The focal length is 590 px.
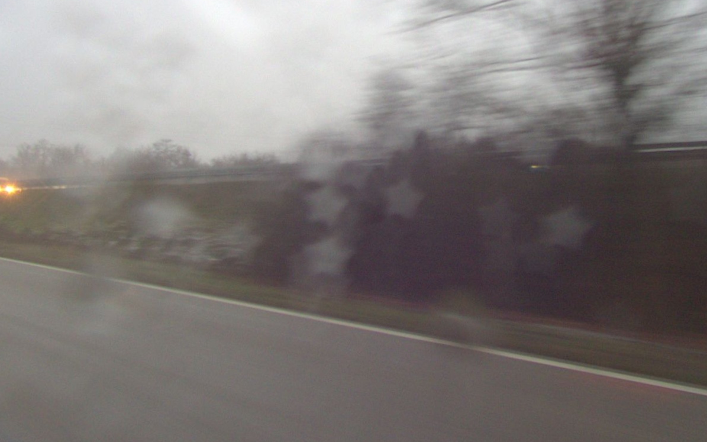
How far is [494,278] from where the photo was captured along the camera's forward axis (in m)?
10.8

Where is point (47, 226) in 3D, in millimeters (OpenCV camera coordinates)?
(-20114, 310, 39256)

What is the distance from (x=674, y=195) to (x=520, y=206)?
2372 millimetres

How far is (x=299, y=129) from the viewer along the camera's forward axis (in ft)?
49.4

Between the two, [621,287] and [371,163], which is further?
[371,163]

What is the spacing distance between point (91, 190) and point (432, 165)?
34766 mm

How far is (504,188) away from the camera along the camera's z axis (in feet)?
37.4

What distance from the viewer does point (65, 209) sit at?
40242 millimetres

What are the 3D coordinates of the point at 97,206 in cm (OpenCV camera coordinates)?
(-1604, -88, 3726)

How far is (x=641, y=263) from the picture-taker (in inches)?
364

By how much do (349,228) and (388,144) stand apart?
300cm

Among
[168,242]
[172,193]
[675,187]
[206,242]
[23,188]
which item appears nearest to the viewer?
[675,187]

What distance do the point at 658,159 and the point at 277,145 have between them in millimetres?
9220

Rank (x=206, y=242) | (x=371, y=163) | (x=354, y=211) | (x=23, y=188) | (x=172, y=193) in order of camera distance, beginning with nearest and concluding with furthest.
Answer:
(x=371, y=163)
(x=354, y=211)
(x=206, y=242)
(x=172, y=193)
(x=23, y=188)

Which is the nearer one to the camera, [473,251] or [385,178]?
[473,251]

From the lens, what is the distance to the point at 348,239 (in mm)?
12983

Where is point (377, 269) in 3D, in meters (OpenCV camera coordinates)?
(0.51, 0.97, 12.34)

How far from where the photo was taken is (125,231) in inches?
1236

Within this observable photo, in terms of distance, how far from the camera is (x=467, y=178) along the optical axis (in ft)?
37.2

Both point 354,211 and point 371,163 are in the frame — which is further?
point 354,211

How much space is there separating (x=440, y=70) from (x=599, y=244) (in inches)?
244

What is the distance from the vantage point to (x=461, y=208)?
1123 cm

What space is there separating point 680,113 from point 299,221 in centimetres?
859
